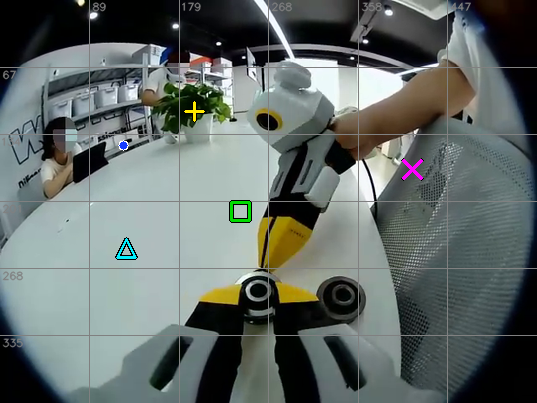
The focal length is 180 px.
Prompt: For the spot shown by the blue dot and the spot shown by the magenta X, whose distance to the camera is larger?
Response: spot shown by the blue dot

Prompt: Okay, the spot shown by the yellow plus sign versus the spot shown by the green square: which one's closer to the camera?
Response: spot shown by the green square

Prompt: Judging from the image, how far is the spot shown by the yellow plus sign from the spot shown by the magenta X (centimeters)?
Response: 74.6

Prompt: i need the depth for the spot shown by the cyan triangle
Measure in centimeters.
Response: 17.7

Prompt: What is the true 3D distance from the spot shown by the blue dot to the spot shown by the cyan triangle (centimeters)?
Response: 238.8

